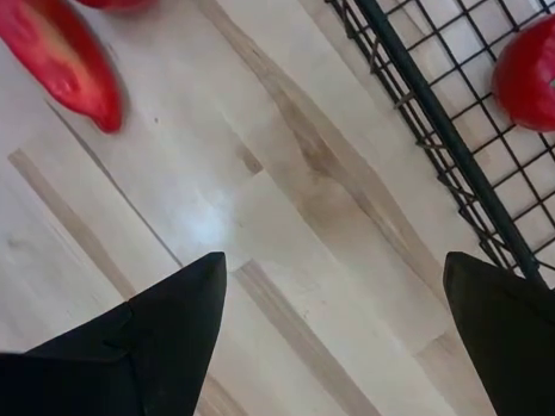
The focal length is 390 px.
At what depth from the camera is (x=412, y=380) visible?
273 mm

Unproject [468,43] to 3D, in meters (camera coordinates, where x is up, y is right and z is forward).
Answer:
(0.115, 0.133, 0.259)

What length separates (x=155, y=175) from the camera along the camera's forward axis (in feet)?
0.886

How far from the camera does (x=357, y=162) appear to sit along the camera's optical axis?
266 millimetres

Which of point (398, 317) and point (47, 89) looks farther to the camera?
point (398, 317)

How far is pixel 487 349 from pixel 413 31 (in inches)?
9.28

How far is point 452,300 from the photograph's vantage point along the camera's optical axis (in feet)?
0.350

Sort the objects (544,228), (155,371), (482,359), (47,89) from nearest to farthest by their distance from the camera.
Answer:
(155,371) < (482,359) < (47,89) < (544,228)

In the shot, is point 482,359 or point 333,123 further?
point 333,123

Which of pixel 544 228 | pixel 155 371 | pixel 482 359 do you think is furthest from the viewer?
pixel 544 228

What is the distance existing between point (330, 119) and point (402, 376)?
7.49 inches

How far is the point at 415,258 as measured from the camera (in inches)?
10.57

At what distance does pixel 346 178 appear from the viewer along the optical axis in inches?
10.50

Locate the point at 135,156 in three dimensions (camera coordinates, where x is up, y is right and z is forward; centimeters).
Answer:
(3.5, -9.5, 27.0)

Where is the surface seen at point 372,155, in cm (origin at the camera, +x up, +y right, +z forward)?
(3.7, 6.7, 26.5)

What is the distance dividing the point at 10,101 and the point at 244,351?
230 mm

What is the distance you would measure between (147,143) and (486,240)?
245 mm

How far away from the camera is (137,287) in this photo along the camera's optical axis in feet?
0.900

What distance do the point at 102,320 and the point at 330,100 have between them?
0.226 meters

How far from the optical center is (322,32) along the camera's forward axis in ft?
0.859

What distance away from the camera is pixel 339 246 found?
26.9 centimetres

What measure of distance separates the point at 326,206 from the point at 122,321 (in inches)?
8.23
